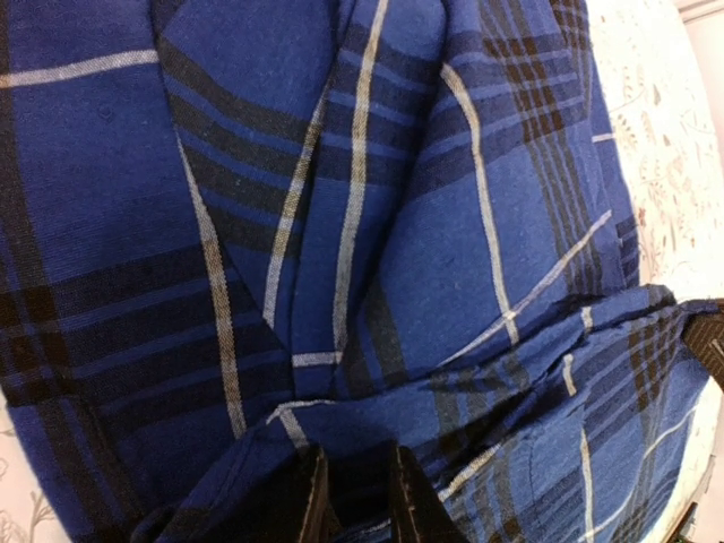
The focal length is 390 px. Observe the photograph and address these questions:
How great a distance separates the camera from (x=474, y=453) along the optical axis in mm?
96

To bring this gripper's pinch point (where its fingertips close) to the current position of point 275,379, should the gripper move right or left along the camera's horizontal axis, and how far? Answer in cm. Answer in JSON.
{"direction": "left", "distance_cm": 2.0}

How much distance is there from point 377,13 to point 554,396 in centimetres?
12.2

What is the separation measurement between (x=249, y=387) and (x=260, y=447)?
0.047 ft

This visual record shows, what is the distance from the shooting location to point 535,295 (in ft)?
0.369

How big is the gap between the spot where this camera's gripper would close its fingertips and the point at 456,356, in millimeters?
38

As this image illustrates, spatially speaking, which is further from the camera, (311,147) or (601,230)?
(601,230)

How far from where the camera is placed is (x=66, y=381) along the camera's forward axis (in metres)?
0.063

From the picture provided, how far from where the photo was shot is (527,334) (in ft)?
0.361

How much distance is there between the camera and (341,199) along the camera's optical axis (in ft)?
0.285

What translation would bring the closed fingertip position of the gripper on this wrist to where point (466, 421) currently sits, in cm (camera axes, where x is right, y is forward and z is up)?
(2.9, 0.2, 1.0)

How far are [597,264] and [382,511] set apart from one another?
0.126 metres

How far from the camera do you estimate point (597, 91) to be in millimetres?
156

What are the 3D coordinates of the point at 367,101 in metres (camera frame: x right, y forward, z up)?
(0.002, 0.086, 0.039)

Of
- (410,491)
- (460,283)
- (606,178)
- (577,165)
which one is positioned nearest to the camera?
(410,491)

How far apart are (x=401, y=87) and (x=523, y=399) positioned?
9.6cm

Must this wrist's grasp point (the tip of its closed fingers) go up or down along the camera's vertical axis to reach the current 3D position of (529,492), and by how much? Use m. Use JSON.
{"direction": "down", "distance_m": 0.023}

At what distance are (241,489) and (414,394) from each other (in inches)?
1.83

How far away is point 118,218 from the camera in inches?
2.66

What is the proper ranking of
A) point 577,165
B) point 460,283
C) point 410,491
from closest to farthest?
1. point 410,491
2. point 460,283
3. point 577,165

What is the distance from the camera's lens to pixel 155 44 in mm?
66

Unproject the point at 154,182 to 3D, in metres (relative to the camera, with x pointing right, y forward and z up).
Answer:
(-0.042, 0.071, 0.017)

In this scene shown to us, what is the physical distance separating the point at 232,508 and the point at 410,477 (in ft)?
0.133

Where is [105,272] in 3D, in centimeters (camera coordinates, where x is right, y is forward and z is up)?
(-5.1, 6.7, -0.1)

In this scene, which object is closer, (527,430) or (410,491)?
(410,491)

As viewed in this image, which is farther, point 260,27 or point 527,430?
point 527,430

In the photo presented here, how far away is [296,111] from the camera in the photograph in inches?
3.29
